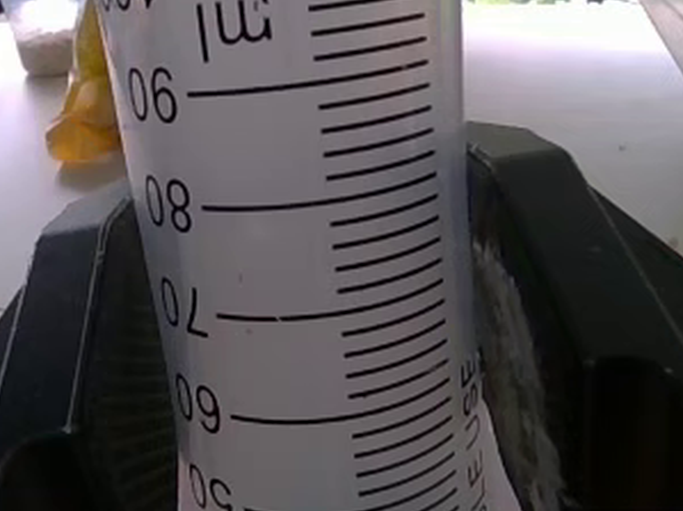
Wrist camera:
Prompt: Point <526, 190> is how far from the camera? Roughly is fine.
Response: 77 millimetres

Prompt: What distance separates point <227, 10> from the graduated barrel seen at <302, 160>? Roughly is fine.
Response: 14 millimetres

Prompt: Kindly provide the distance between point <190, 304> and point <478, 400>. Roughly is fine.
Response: 30 millimetres

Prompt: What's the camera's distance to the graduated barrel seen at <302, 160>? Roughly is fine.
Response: 76 millimetres

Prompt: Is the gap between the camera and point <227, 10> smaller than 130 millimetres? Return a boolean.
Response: true

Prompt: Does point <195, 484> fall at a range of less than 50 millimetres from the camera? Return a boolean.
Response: false

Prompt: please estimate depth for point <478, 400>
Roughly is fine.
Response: 93 millimetres

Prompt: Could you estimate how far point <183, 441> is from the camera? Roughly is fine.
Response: 91 millimetres

